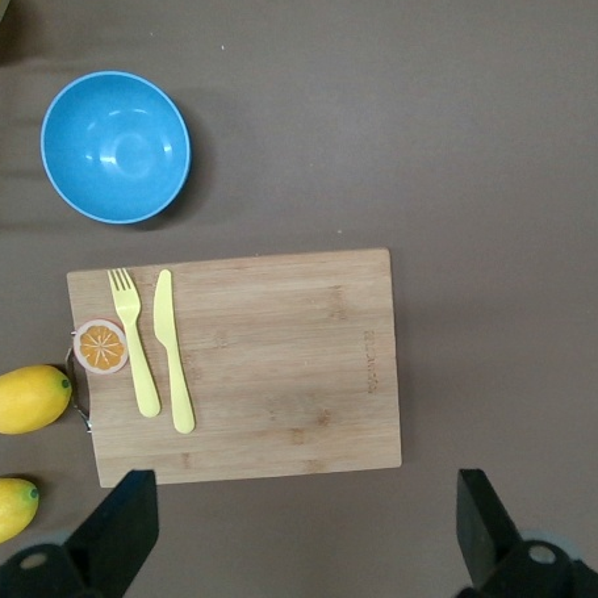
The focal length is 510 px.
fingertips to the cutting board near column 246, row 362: 37.7 cm
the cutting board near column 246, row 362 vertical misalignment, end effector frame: down: 4.7 cm
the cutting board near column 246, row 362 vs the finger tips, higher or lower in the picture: higher
